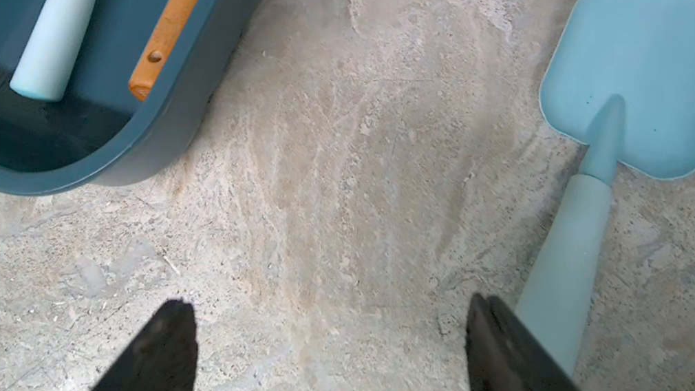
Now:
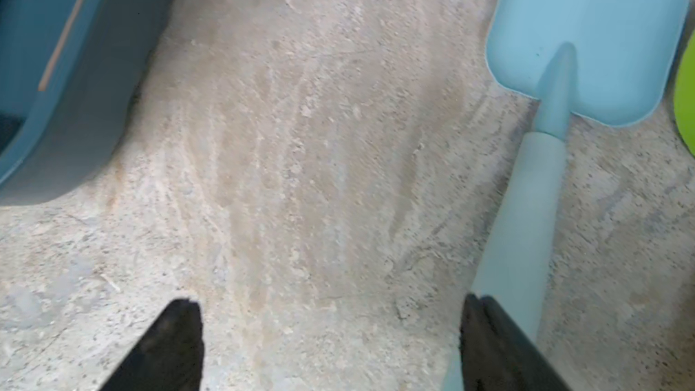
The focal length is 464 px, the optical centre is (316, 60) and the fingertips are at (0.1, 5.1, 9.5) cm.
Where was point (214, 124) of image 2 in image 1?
[278, 131]
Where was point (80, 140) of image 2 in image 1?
[169, 130]
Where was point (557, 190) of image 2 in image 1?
[601, 232]
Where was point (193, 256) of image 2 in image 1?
[249, 250]
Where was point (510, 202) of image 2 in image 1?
[554, 238]
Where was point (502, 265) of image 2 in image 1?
[543, 296]
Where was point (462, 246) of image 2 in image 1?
[504, 273]
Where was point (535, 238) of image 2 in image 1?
[576, 275]
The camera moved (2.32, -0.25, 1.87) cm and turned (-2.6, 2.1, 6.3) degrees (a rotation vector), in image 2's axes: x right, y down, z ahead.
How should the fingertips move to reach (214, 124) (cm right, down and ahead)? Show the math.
In image 1: (278, 131)
Lens distortion: small
Corrected for the turn = (278, 131) rotated by (2.6, -2.1, -6.3) degrees = (268, 114)
Shift in x = 268 - 214 = 54 px
Pixels from centre = 268 - 316 = -48 px
Depth = (focal length × move right - pixels from centre × move ahead) / shift = (464 × 2.32 - (-48) × 1.87) / 54 = (1076.48 - (-89.76)) / 54 = 1166.24 / 54 = 21.6 cm
Right of the camera ≈ -4.8 cm
Down from the camera ≈ 2.8 cm
From the fingertips = (right, down, depth) - fingertips = (-4.8, 2.8, 21.6) - (0.1, 5.1, 9.5) = (-4.9, -2.3, 12.1) cm
Between the fingers? no
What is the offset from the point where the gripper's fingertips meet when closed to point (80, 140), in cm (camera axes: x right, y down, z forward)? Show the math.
In image 1: (169, 130)
Lens distortion: small
Corrected for the turn = (169, 130) rotated by (2.6, -2.1, -6.3) degrees = (159, 126)
Shift in x = 159 - 80 = 79 px
Pixels from centre = 159 - 316 = -157 px
Depth = (focal length × move right - pixels from centre × move ahead) / shift = (464 × 2.32 - (-157) × 1.87) / 79 = (1076.48 - (-293.59)) / 79 = 1370.07 / 79 = 17.3 cm
Right of the camera ≈ -8.8 cm
Down from the camera ≈ 2.8 cm
From the fingertips = (right, down, depth) - fingertips = (-8.8, 2.8, 17.3) - (0.1, 5.1, 9.5) = (-8.9, -2.3, 7.8) cm
Between the fingers? no
